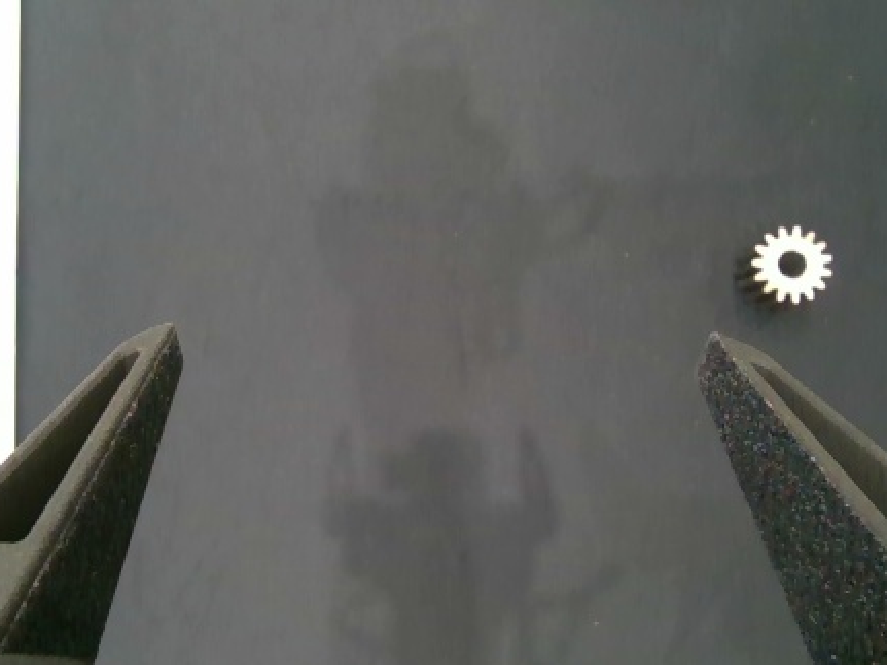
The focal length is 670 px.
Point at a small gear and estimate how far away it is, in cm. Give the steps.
Location: (793, 258)
Edges: (755, 253), (828, 277)
Size in the image = √((828 − 755)² + (277 − 253)²) = 77 px
Actual size ≈ 4.0 cm
Distance from the camera = focal length × actual size / size in the image = 670 × 4.0 / 77 = 34.8 cm
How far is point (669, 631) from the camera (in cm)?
38.0
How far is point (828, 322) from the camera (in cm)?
38.1
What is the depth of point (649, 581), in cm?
38.3
